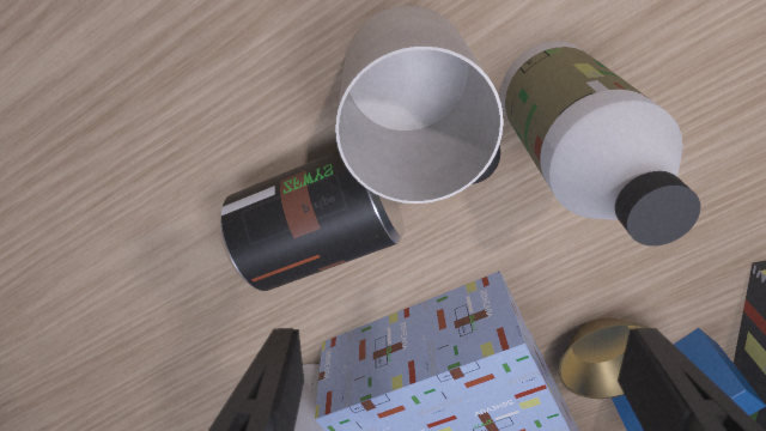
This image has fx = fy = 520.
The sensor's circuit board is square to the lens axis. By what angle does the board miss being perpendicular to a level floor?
58°.
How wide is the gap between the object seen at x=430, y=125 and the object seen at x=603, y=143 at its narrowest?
2.4 cm.
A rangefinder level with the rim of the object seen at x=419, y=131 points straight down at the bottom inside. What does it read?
9.7 cm.
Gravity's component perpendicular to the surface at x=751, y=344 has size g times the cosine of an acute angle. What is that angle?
90°.
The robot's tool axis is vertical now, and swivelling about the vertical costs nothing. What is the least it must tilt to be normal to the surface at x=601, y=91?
90°.
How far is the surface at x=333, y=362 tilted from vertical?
0°.
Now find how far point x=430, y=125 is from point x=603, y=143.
14.4 cm.
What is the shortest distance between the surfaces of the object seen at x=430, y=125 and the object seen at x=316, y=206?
0.7 cm.
